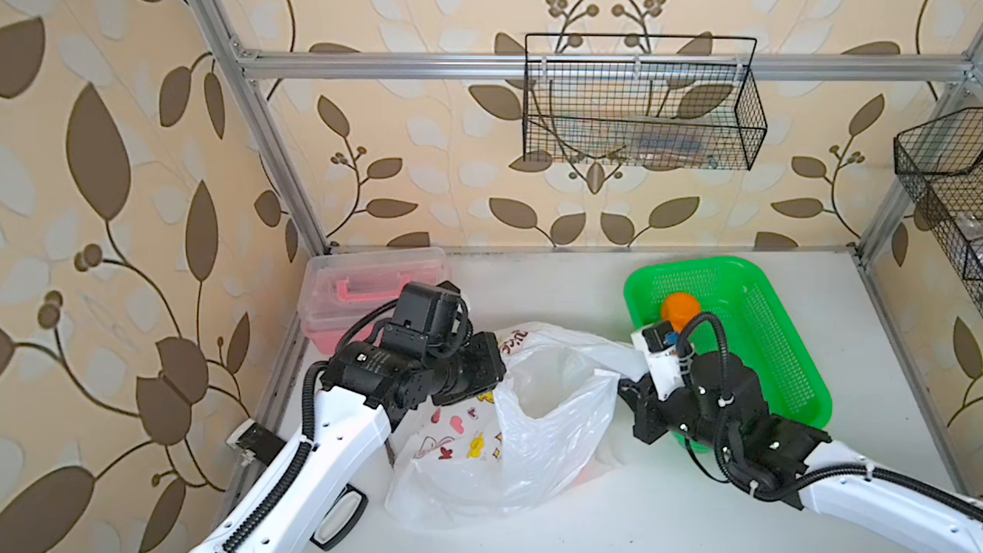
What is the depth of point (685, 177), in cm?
113.5
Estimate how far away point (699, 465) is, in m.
0.712
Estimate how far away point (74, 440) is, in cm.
65.0
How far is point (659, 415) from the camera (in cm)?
70.7
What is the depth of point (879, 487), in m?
0.518
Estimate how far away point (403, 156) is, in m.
1.098
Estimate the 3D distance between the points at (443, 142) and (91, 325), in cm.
61.2
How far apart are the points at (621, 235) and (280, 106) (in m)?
0.702
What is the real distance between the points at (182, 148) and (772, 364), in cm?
100.6
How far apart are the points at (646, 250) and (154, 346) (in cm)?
89.9
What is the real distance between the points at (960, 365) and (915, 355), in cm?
12.3
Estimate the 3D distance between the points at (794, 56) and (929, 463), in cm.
70.5
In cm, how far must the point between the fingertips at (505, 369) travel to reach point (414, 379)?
25.0
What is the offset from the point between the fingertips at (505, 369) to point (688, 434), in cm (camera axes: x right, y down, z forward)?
22.6, 6.5, -10.6
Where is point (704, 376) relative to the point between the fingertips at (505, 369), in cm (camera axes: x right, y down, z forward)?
22.9, -1.0, -16.7
